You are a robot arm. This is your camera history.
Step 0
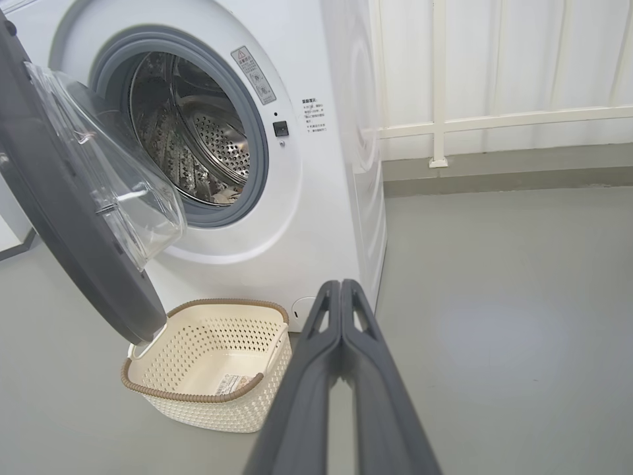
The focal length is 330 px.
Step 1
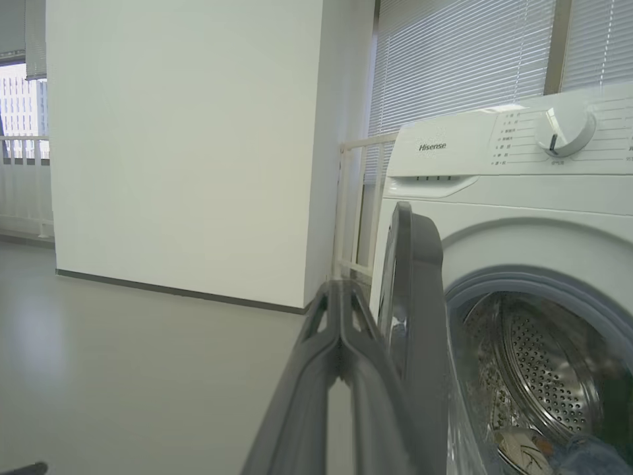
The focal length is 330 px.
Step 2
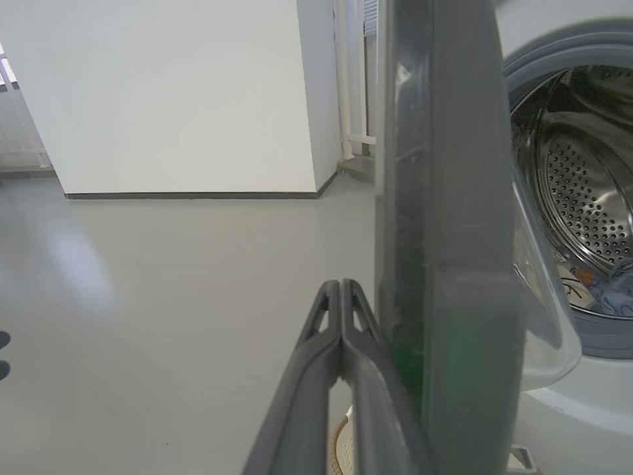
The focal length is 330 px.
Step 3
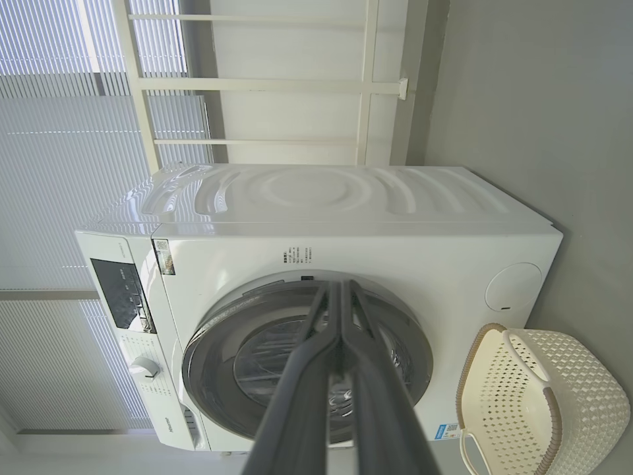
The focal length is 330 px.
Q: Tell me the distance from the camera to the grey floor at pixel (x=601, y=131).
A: The depth is 0.455 metres.
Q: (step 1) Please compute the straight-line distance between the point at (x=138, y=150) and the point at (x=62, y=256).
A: Around 0.874 metres.
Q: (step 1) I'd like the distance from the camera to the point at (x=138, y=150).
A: 1.902 metres or so.
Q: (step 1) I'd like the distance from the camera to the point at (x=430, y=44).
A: Around 1.484 metres.
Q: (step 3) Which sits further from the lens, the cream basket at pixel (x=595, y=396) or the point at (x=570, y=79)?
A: The point at (x=570, y=79) is the farther one.
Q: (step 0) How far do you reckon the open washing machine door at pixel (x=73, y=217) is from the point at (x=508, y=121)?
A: I get 1.234 metres.
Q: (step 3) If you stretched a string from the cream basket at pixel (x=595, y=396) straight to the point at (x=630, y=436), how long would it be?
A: Around 0.127 metres, point to point.
